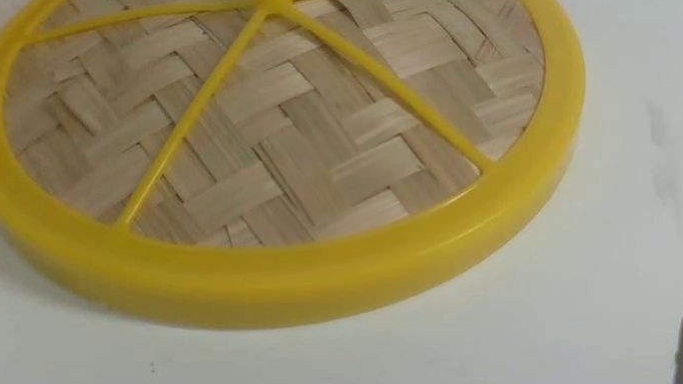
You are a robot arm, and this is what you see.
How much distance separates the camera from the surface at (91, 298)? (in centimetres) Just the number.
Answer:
28.6
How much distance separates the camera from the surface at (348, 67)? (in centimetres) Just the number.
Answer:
30.4
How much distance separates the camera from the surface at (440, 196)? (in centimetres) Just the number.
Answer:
27.2
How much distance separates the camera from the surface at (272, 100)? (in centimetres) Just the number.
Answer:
29.6
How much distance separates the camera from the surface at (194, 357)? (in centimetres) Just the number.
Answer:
27.2
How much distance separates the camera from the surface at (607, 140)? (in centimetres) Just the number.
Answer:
32.2
